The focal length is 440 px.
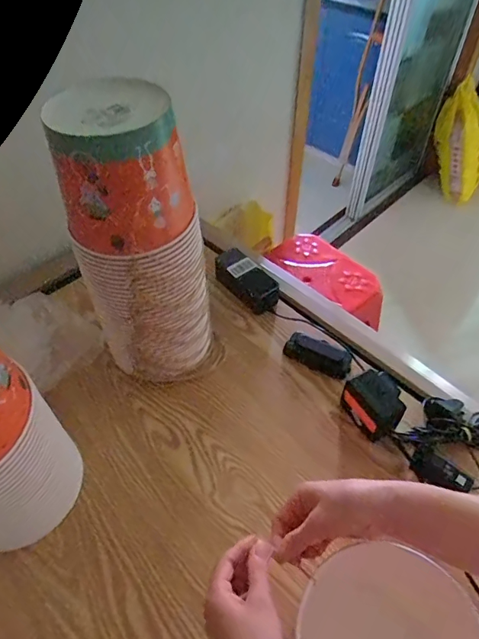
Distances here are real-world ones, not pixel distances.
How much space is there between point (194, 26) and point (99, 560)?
138.0 cm

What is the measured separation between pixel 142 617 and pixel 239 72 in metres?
1.370

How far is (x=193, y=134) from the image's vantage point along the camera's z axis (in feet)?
5.259

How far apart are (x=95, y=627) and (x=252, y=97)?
1.381 metres

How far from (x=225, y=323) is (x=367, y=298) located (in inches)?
17.79

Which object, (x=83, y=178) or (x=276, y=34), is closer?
(x=83, y=178)

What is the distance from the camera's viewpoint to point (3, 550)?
531 millimetres

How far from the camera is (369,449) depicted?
63.1 cm

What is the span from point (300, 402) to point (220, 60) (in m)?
1.121

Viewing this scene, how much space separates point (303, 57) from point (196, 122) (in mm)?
451

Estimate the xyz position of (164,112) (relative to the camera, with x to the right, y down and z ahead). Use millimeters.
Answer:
(-77, -213, 452)

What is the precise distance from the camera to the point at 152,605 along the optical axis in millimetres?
506

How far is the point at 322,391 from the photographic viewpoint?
0.686 m

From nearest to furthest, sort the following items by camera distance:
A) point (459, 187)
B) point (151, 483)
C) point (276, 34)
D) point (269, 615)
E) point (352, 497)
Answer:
point (269, 615), point (352, 497), point (151, 483), point (276, 34), point (459, 187)

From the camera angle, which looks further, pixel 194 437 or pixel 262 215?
pixel 262 215

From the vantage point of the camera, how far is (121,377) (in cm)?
69.2

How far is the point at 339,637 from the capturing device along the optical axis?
0.495m

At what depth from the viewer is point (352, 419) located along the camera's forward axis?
646 millimetres

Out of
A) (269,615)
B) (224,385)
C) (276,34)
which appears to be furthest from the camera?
(276,34)

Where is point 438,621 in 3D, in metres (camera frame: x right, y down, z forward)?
(0.221, 0.334, 0.487)

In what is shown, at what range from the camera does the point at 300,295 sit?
2.705 feet

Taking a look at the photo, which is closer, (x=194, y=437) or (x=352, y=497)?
(x=352, y=497)

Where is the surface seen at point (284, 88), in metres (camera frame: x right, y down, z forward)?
(0.129, -0.667, 1.273)
